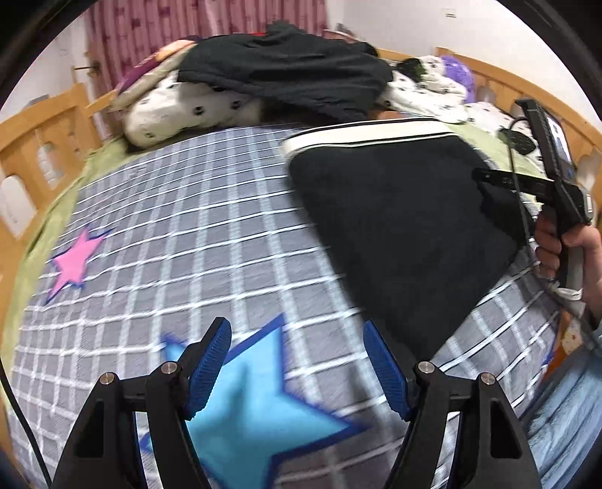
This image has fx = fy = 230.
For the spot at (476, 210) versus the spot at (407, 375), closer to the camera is the spot at (407, 375).
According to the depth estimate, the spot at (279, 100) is 15.5 inches from the camera.
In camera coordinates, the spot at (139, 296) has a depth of 7.9 inches.
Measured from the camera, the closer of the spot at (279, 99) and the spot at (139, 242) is the spot at (139, 242).
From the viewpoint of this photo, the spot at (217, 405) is 5.4 inches away.
